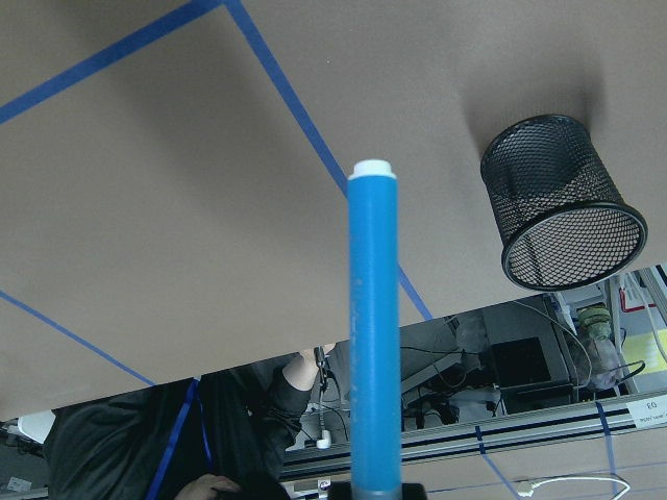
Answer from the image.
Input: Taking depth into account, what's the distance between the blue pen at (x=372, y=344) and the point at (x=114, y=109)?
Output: Around 307 mm, point to point.
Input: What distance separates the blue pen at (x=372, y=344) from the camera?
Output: About 128 mm from the camera.
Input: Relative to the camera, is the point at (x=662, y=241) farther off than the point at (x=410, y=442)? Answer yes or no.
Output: No.
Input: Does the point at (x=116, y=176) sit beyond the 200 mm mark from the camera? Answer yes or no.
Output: Yes.
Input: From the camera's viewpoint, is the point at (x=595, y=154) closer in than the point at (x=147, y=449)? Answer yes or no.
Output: Yes.
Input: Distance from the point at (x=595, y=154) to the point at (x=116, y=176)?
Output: Around 370 mm, point to point.
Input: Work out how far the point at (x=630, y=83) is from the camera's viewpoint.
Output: That's 332 mm.
